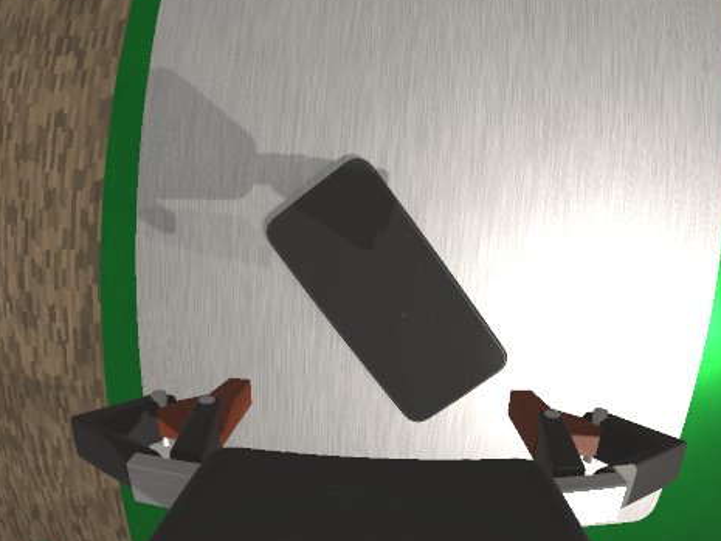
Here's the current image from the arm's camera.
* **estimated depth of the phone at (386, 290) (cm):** 24.3
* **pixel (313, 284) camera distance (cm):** 24.5
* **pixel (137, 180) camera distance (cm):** 25.7
